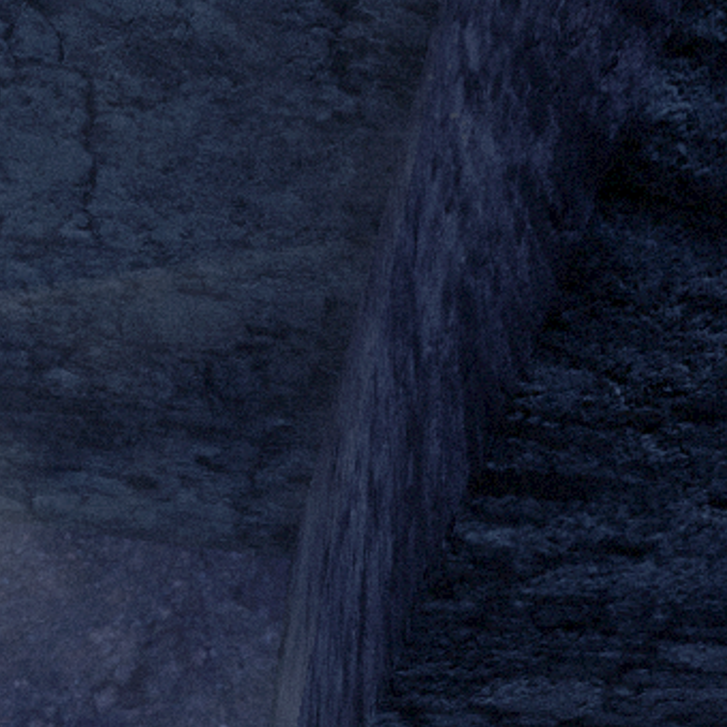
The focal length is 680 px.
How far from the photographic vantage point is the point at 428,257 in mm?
2122

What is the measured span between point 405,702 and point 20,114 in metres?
3.14

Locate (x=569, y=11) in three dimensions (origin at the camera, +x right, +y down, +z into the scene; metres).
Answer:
(0.38, -0.66, 1.17)

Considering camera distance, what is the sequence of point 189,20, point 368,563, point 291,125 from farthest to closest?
point 291,125 → point 189,20 → point 368,563

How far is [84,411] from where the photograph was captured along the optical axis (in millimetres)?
4527

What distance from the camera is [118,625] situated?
186 inches

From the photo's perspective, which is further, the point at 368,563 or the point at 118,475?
the point at 118,475

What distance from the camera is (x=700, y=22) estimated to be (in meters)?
0.77

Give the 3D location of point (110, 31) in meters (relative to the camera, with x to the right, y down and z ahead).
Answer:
(-1.14, -1.53, 3.15)

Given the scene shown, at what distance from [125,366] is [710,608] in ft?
11.7

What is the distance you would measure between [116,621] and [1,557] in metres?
0.89

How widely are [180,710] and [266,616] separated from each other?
0.75 m

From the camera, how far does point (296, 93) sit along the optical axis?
10.7ft

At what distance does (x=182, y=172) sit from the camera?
3547 mm

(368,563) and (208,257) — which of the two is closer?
(368,563)

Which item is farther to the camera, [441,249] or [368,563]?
[368,563]

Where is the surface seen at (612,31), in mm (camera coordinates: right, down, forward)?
(384, -513, 964)

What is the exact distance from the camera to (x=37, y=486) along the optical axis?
4929mm

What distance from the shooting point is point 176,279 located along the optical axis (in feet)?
12.9

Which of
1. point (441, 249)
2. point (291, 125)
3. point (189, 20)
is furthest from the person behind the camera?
point (291, 125)

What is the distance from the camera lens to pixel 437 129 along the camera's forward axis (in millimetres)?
2405

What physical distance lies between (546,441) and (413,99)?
250 centimetres

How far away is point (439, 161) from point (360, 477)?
1.22 m
